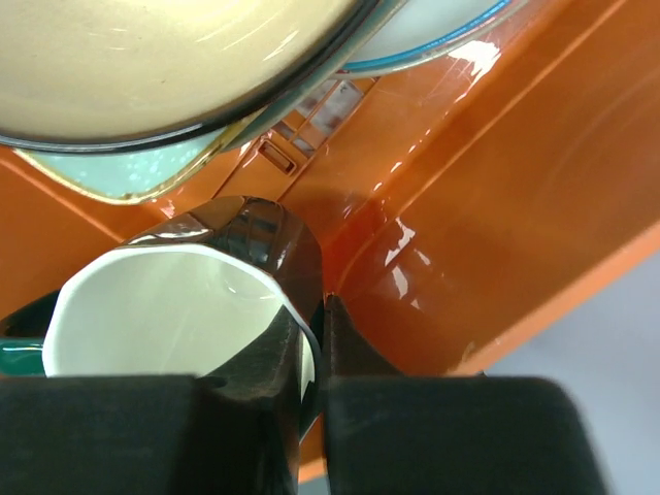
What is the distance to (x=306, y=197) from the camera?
25.4cm

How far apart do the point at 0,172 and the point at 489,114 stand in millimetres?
243

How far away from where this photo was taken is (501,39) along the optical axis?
0.208 metres

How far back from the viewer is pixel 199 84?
3.03 inches

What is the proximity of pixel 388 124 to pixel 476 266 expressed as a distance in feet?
0.394

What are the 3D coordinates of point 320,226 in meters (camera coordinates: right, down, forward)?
(-0.008, -0.015, 0.261)

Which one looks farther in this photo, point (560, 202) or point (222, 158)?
point (222, 158)

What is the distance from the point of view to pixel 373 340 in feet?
0.534

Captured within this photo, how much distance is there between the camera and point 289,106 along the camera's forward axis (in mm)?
128

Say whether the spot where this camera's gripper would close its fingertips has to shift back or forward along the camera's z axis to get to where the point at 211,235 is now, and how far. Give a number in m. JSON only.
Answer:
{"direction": "back", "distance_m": 0.030}

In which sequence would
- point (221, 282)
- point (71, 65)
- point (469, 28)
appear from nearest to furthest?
point (71, 65)
point (469, 28)
point (221, 282)

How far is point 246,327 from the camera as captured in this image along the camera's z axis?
17.4 centimetres

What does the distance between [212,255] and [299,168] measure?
0.148 meters

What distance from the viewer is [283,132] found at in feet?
0.773

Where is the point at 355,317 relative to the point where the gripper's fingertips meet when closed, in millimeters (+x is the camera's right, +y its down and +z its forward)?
(16, 11, 38)

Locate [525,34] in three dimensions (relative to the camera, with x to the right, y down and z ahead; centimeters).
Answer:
(9.8, -11.0, 20.4)

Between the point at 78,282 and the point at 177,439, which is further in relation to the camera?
the point at 78,282

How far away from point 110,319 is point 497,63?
0.215 meters

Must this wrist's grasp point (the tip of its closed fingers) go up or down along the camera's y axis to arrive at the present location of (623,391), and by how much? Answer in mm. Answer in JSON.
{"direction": "down", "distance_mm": 64}

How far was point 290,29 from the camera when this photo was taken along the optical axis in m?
0.074

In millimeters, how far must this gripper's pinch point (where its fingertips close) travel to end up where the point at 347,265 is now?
80

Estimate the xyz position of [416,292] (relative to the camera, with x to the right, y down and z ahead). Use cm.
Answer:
(3.3, 1.7, 16.1)

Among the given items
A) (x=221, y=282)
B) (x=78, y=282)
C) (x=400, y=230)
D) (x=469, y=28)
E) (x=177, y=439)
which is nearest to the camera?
(x=177, y=439)

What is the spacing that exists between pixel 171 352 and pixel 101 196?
6.3cm

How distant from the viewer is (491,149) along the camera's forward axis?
180 mm

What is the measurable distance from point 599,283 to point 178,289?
0.139 metres

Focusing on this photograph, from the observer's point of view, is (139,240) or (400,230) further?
(400,230)
